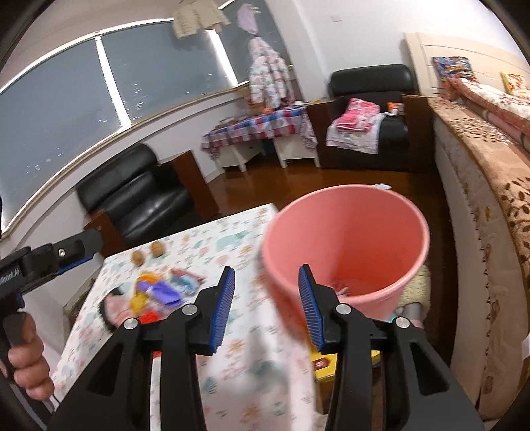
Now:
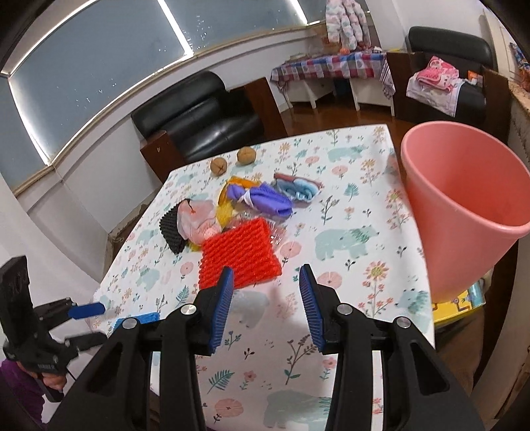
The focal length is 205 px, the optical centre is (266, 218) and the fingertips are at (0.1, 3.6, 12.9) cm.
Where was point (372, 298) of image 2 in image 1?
[232, 366]
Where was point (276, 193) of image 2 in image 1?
[168, 288]
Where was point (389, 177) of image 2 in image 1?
[257, 262]
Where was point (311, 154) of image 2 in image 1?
[204, 245]
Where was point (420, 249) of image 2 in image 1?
[271, 326]
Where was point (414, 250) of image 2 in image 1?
[264, 328]
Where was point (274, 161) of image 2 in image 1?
[177, 253]
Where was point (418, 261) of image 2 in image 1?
[267, 337]
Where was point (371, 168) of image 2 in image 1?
[247, 254]
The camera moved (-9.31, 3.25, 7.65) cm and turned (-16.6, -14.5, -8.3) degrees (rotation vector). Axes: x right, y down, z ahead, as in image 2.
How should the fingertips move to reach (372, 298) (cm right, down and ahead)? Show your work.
In image 1: (232, 366)
Lens distortion: too large to triangulate
Depth by eye ≈ 14.4 cm
Right of the camera ≈ 8.8 cm
Down from the camera ≈ 6.7 cm
From the fingertips = (right, down, depth) - fingertips = (8.8, 6.7, 14.4) - (0.1, 3.6, 12.9) = (8.7, 3.1, 1.5) cm
Between the fingers? no
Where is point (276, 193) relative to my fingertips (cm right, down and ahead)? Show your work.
In image 1: (168, 288)
Lens distortion: too large to triangulate
Depth by eye ≈ 24.8 cm
Right of the camera = (x - centre x) × depth / focal length = (276 - 266) × 24.8 / 205 = 1.2 cm
Down from the camera = (y - centre y) × depth / focal length = (193 - 218) × 24.8 / 205 = -3.0 cm
From the fingertips = (right, down, depth) - fingertips = (1.2, -3.0, 24.8) - (0.1, 3.6, 12.9) = (1.1, -6.6, 11.9) cm
Between the fingers? no
